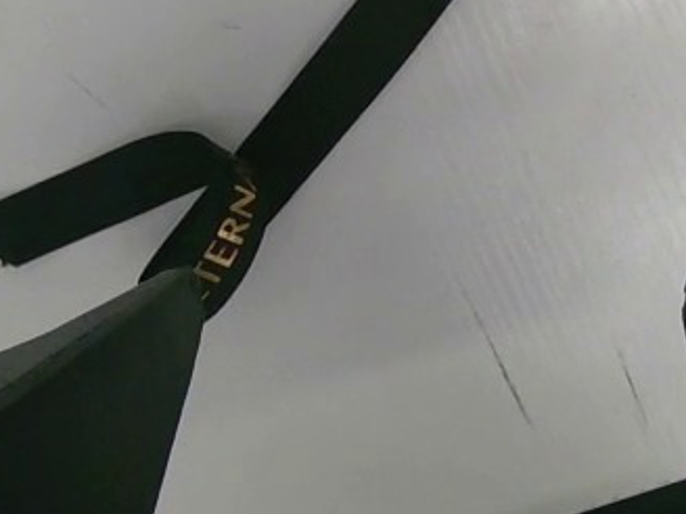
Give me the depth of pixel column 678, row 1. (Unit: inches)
9.5 inches
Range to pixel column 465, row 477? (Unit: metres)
0.318 metres
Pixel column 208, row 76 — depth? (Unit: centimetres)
28.4 centimetres
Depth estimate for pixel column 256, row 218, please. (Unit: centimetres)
28.0 centimetres
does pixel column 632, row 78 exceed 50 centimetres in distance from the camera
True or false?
False
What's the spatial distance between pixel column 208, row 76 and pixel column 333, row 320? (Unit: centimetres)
9.7 centimetres
